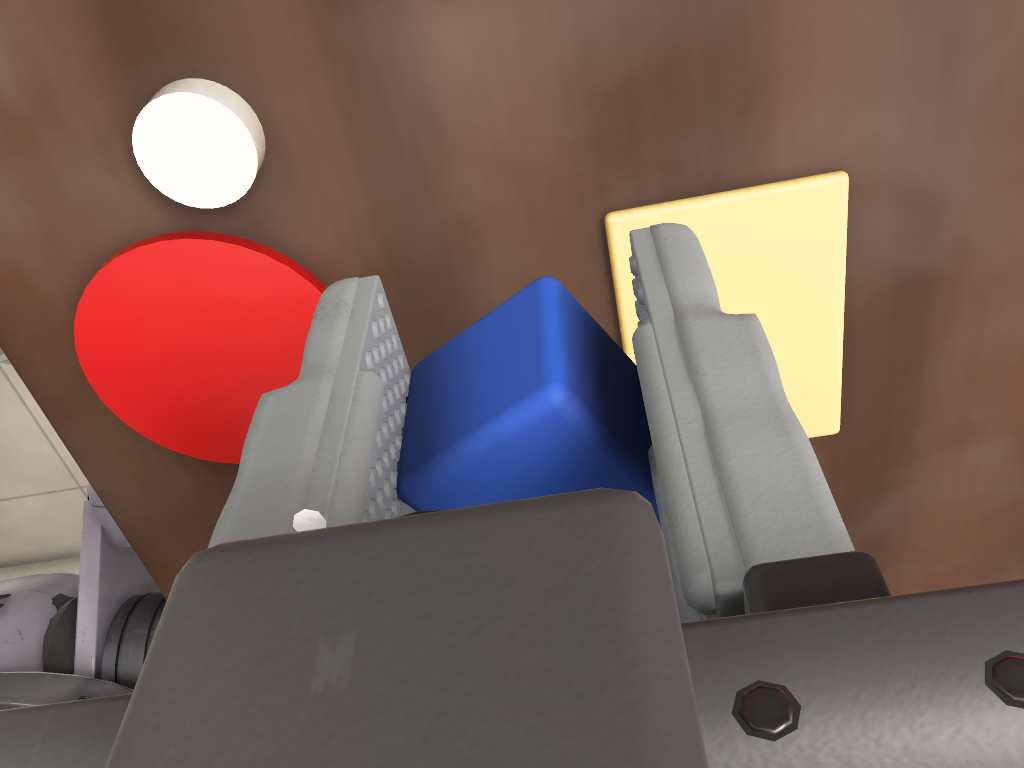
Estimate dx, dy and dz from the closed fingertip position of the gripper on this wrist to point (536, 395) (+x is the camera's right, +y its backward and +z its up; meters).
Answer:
(0.002, 0.031, -0.013)

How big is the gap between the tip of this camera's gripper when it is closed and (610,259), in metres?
0.083

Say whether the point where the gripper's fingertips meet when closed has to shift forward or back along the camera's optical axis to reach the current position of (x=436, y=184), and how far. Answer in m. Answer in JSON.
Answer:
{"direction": "forward", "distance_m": 0.065}

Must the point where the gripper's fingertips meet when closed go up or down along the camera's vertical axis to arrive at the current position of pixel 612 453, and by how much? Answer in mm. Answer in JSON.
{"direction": "down", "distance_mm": 21}

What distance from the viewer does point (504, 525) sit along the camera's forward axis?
55 millimetres

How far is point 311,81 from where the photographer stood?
207 millimetres

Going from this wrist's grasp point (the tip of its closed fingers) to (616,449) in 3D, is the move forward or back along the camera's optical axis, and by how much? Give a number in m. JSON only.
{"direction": "back", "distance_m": 0.026}

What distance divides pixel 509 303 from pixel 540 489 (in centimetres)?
3.3

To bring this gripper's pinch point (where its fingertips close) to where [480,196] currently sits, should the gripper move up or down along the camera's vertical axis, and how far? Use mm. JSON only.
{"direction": "up", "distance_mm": 35}

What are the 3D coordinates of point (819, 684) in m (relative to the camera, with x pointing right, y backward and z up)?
(0.023, -0.067, -0.022)

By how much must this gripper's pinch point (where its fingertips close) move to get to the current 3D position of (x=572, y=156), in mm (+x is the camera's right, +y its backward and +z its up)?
(14, -62, 44)

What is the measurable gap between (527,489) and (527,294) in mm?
33

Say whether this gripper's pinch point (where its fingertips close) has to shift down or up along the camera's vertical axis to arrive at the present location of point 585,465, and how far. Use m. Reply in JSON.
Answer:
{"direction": "down", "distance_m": 0.023}

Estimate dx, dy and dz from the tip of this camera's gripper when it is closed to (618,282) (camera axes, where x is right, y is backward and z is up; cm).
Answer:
(2.7, -7.9, 1.5)

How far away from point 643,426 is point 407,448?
3.8 centimetres

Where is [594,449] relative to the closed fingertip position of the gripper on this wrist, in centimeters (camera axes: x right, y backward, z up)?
(1.1, 2.7, -2.1)

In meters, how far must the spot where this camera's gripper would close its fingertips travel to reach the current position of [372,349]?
0.030

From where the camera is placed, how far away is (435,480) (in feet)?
0.442

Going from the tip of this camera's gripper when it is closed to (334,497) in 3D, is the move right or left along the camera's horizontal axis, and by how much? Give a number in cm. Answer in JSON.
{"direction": "left", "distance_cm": 2.2}

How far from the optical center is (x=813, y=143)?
21.8 cm
